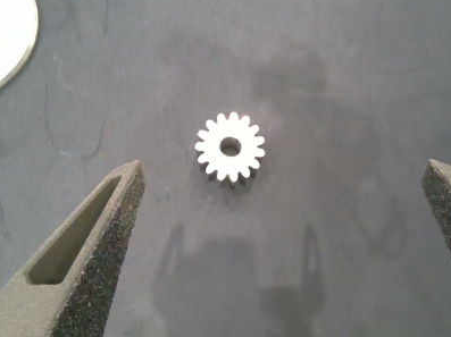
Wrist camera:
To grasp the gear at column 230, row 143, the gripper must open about 2 in.
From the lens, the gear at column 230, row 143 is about 11 in away.
